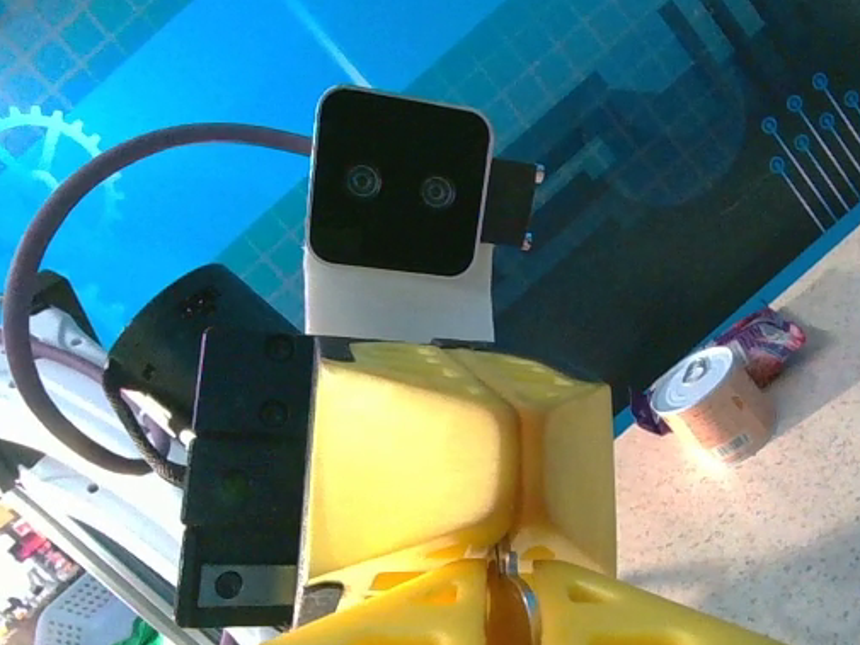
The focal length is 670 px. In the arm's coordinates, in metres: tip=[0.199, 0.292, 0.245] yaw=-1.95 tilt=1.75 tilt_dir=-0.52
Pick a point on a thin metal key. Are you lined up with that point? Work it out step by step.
Thin metal key: at (511, 633)
Going straight down, the gripper lands at: (513, 594)
Offset right in the picture ~ 0.002 m
Offset up in the picture ~ -0.014 m
Picture right, in the arm's axes = (cos(yaw), sin(yaw)) = (cos(-1.95), sin(-1.95)) = (-0.370, -0.929)
Picture up, in the arm's axes = (-sin(yaw), cos(yaw)) = (0.929, -0.370)
Move = offset right * picture right + offset up * picture up = 0.002 * (-0.370, -0.929) + (-0.014) * (0.929, -0.370) = (-0.014, 0.003) m
Goal = tip + move = (0.199, 0.292) + (-0.014, 0.003) = (0.185, 0.295) m
Length of the move = sqrt((-0.014)**2 + 0.003**2) = 0.014 m
Lined up (within 0.02 m)? 0.014 < 0.02, so yes
